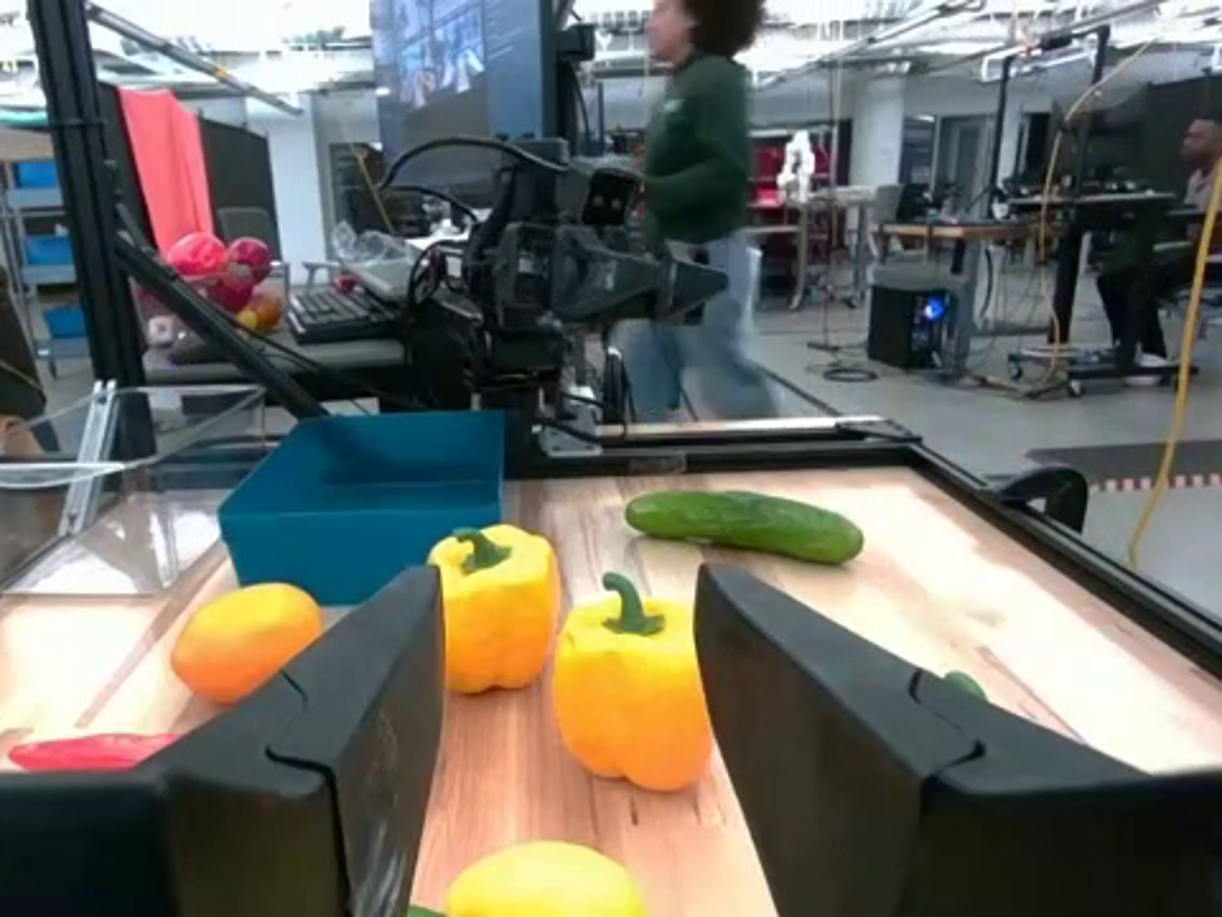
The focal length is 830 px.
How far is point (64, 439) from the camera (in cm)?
68.8
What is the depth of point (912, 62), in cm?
455.9
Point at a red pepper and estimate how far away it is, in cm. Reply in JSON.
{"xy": [77, 752], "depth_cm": 37.3}
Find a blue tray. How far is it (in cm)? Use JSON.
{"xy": [370, 482], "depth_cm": 75.4}
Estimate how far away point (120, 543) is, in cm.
56.5
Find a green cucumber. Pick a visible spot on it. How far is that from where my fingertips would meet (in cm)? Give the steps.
Where the fingertips would meet: at (572, 604), depth ≈ 10.9 cm
Green cucumber: at (795, 531), depth ≈ 56.8 cm
Forward = object depth - fingertip depth = 56.8 - 10.9 = 45.9 cm
Right of the fingertips ≈ 19.8 cm
Down from the fingertips ≈ 2.8 cm
Straight-line distance = √(forward² + right² + down²) = √(45.9² + 19.8² + 2.8²) = 50.1 cm
